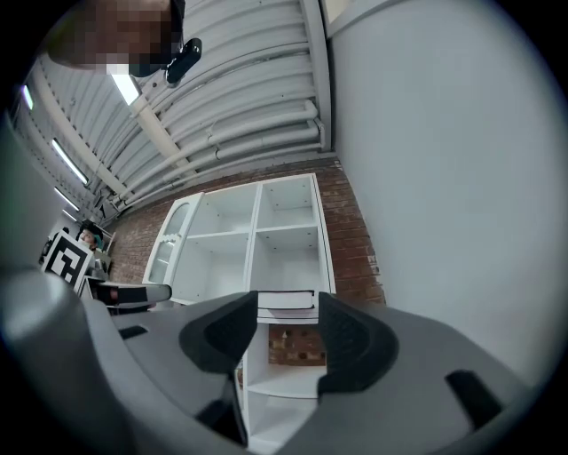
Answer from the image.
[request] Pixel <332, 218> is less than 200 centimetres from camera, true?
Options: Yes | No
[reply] Yes
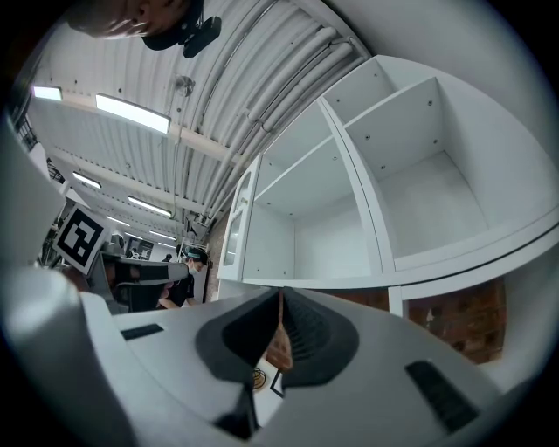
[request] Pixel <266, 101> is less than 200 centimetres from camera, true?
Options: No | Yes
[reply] Yes
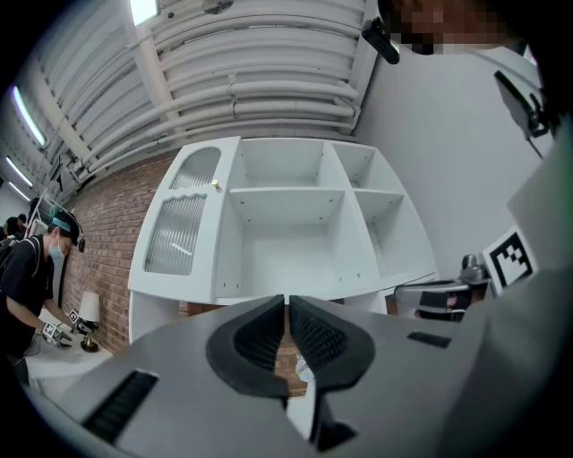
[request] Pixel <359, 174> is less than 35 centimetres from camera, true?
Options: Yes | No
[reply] No
